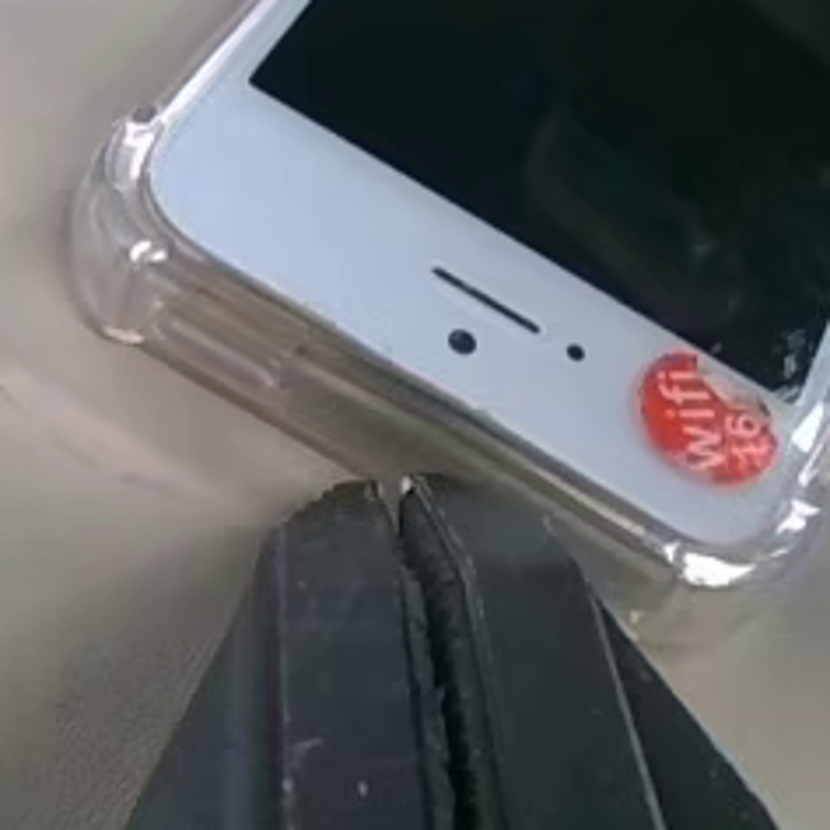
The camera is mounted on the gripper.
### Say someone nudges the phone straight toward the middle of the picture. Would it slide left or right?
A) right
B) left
B)

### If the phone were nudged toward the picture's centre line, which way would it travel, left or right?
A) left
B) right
A)

